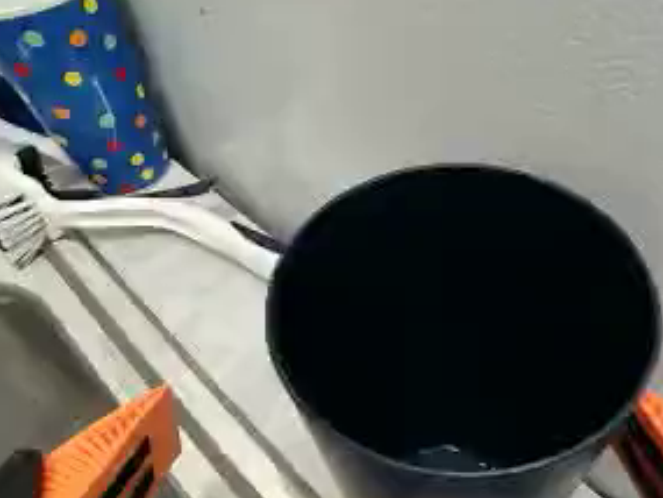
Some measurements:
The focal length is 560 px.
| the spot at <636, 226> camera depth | 15.0 centimetres |
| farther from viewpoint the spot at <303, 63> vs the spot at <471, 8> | The spot at <303, 63> |
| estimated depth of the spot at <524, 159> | 17.2 centimetres |
